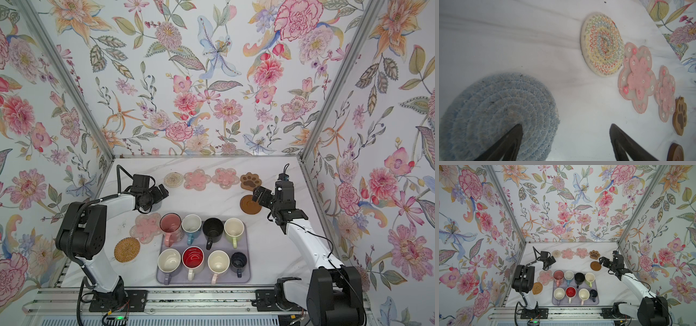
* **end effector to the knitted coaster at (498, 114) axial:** 9 millimeters
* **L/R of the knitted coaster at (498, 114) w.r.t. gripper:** left
